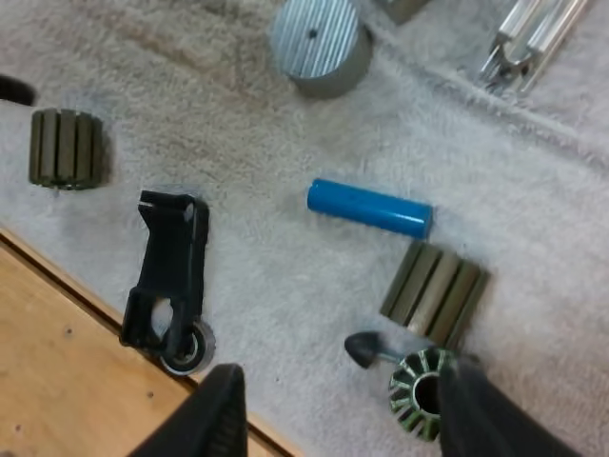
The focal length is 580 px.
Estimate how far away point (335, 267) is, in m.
0.31
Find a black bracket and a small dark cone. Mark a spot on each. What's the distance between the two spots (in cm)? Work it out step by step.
Black bracket: pixel (166, 281), depth ≈ 32.9 cm
Small dark cone: pixel (366, 347), depth ≈ 28.9 cm
Difference in the image plane ≈ 11.4 cm
Depth difference = 32.9 - 28.9 = 4.0 cm
Straight-line distance = sqrt(difference in the image plane^2 + depth difference^2) = sqrt(11.4^2 + 4.0^2) = 12.1 cm
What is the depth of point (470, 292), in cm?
27.1
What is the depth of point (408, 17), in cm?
31.8
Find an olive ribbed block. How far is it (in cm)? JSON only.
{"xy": [433, 292], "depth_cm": 27.2}
